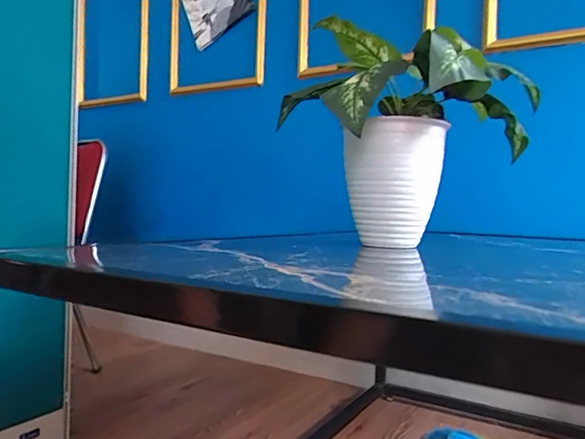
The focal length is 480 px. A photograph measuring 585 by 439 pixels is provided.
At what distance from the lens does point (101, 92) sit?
2338mm

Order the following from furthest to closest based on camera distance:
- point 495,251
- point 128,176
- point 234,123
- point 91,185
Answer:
point 128,176 > point 234,123 > point 91,185 > point 495,251

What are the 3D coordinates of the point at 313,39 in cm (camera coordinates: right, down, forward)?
(7.6, -64.7, 172.7)

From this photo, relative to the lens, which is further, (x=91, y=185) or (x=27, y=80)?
(x=91, y=185)

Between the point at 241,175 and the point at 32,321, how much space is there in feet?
3.359

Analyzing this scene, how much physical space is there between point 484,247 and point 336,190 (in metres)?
0.519

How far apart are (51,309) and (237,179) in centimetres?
98.8

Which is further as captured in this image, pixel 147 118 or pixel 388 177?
pixel 147 118

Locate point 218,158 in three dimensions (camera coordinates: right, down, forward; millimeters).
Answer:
(-312, -255, 2023)

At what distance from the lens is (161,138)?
2.165m

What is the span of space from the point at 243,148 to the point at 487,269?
3.542 feet

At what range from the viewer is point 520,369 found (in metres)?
1.039

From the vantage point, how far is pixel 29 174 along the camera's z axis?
110.8 centimetres

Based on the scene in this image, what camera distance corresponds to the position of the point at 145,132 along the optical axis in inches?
86.12

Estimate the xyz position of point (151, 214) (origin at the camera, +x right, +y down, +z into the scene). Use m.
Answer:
(-0.617, -0.023, 2.099)

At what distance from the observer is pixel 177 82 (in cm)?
212.5

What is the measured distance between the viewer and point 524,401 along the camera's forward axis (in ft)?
4.140

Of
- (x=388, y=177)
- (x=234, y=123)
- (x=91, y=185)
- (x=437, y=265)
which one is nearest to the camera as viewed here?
(x=388, y=177)

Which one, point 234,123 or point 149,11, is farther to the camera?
point 149,11

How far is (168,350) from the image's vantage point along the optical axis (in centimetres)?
214.1

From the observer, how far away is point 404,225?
74.3 cm

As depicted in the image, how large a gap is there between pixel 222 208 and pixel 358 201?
4.201ft

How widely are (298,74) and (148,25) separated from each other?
2.861 ft
